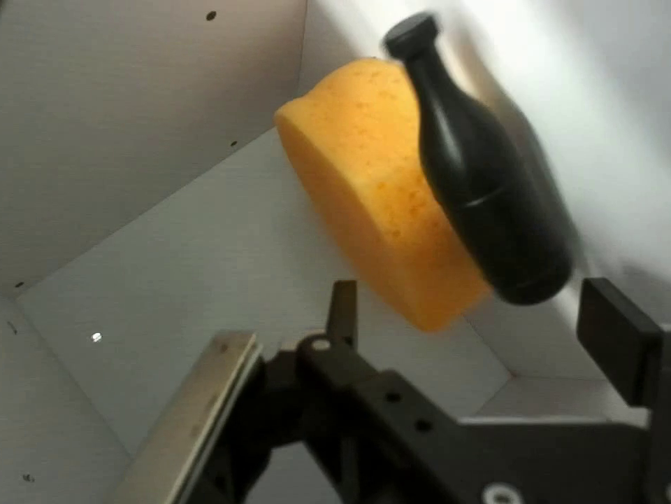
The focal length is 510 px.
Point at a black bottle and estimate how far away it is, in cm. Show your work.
Position in the image: (480, 183)
Edge pixels: (429, 184), (510, 140)
Size in the image = √((510 − 429)² + (184 − 140)²) = 92 px
True size ≈ 3.0 cm
Distance from the camera = focal length × true size / size in the image = 510 × 3.0 / 92 = 16.6 cm
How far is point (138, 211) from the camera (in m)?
0.322
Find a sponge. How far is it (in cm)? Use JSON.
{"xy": [346, 127], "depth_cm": 19.8}
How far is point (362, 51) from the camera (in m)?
0.244
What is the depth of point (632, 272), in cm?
18.6
